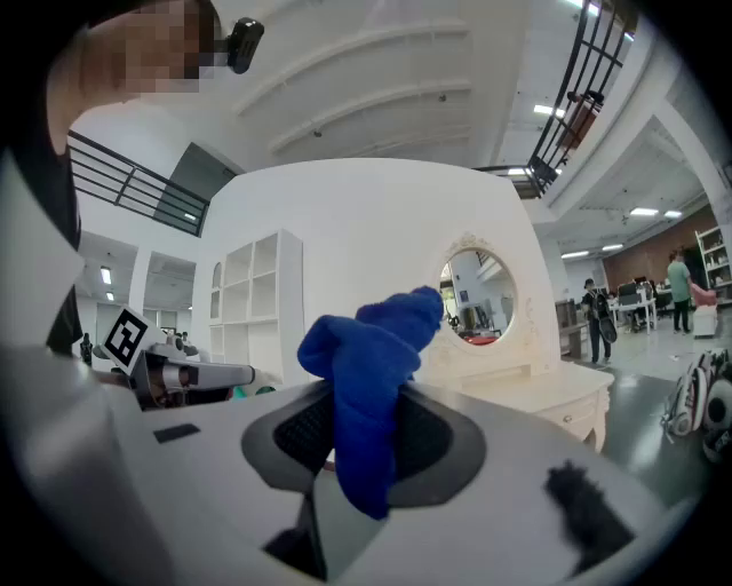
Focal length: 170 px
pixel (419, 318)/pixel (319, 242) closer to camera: pixel (419, 318)
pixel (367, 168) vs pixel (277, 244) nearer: pixel (277, 244)
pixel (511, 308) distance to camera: 850 mm
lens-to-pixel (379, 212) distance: 1193 mm
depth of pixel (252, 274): 1158 mm
